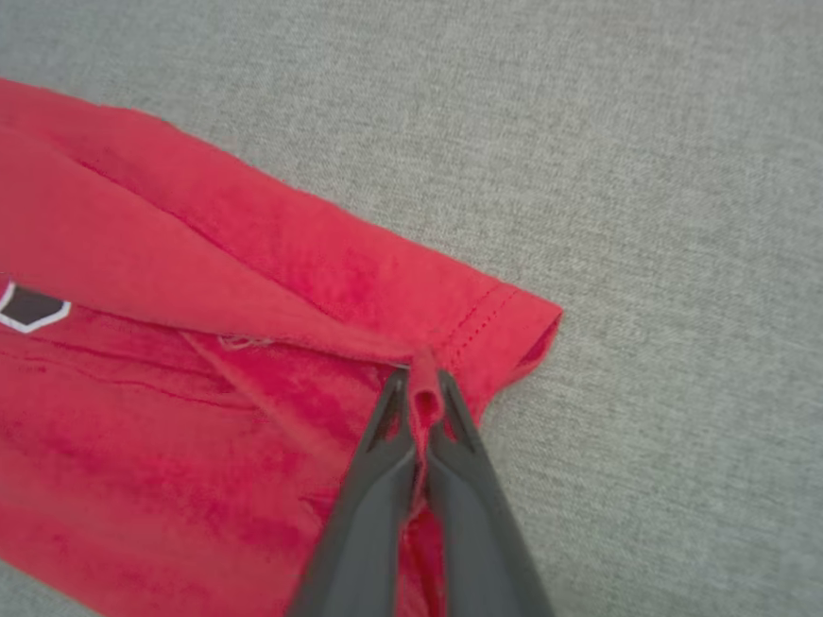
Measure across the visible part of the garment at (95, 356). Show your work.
True size ~ 14.4 cm
Opposite edges: (1, 558), (197, 140)
Apparent size = sqrt((197 - 1)**2 + (558 - 140)**2) = 462 px
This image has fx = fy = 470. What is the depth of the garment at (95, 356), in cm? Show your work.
Depth = focal length * true size / apparent size = 470 * 14.4 / 462 = 14.6 cm
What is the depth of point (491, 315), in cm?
12.1
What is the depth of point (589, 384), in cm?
12.4
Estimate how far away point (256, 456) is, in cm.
13.1
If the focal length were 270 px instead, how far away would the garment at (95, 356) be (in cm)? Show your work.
Depth = focal length * true size / apparent size = 270 * 14.4 / 462 = 8.4 cm
